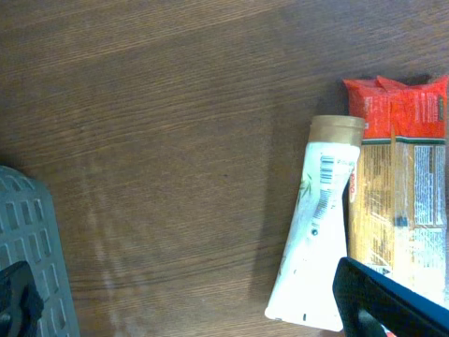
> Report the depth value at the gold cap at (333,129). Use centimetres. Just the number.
28.4
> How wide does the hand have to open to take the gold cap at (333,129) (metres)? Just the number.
0.026
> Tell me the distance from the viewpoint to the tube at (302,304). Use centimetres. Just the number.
30.8
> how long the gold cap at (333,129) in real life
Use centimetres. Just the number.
4.8
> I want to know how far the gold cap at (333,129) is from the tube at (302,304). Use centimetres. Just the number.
17.8
